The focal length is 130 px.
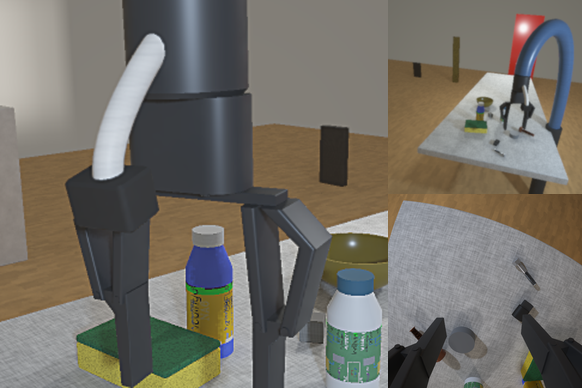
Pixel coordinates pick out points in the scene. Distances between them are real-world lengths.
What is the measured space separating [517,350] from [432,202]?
3.094ft

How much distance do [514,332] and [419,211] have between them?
284 millimetres

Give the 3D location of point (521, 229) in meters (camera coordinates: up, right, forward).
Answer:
(0.386, 0.231, 0.759)

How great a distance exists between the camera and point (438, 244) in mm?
203

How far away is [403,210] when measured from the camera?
0.606 feet

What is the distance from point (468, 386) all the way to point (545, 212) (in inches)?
39.11

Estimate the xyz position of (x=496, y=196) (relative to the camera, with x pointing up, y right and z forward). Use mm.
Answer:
(606, 81, 708)

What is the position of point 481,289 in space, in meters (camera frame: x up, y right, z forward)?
(0.003, -0.005, 0.220)

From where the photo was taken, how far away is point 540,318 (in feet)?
0.77

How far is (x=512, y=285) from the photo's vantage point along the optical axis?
0.22 meters

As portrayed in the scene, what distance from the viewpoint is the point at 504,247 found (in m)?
0.20

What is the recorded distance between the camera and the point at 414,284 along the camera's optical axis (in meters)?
0.22

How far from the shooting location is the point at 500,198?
0.71 m

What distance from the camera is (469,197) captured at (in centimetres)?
70.7

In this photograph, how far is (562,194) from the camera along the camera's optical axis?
2.257 ft
